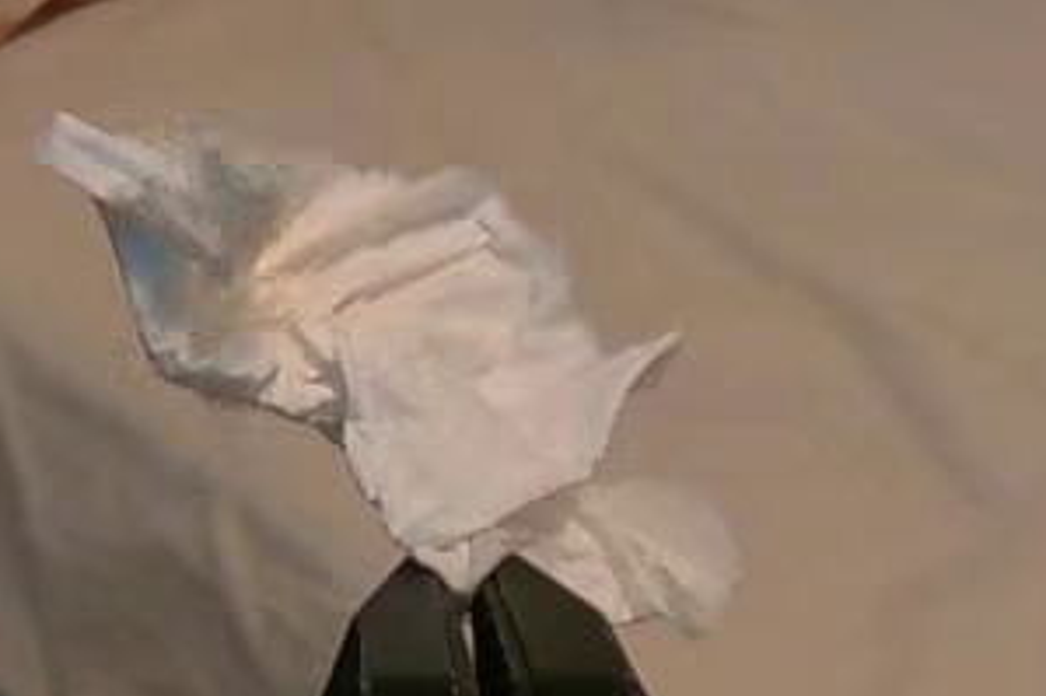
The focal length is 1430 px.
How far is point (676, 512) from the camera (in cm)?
12.7
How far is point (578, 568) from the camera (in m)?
0.12
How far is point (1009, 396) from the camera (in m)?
0.57
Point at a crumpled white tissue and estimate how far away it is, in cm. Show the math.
Location: (390, 358)
Endpoints: (334, 440), (506, 202)
Size in pixels = sqrt((506 - 334)^2 + (440 - 202)^2) = 294 px
Physical size ≈ 2.6 cm
Depth = focal length * physical size / size in pixels = 1430 * 2.6 / 294 = 12.6 cm
